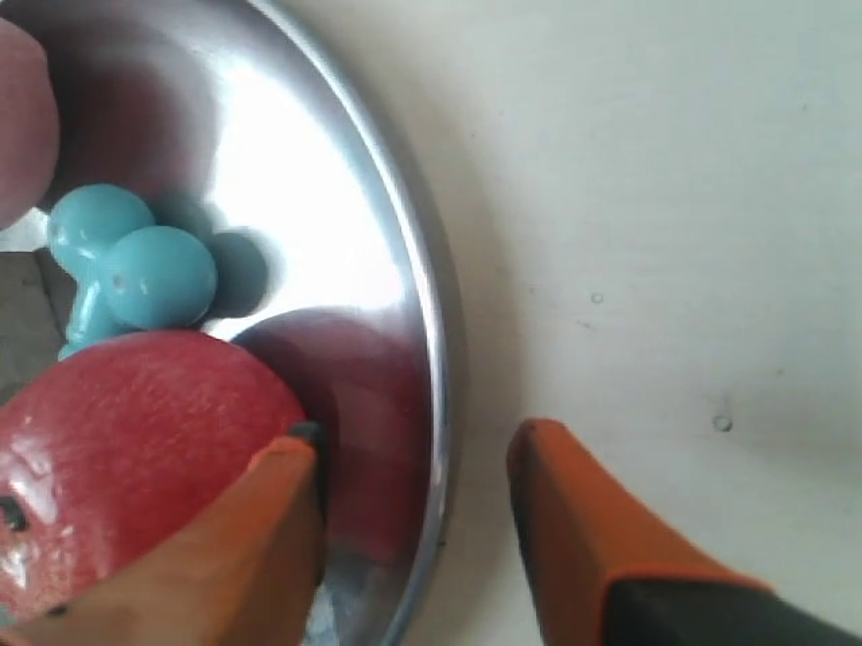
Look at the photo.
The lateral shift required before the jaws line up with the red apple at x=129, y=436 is 6 cm to the left.
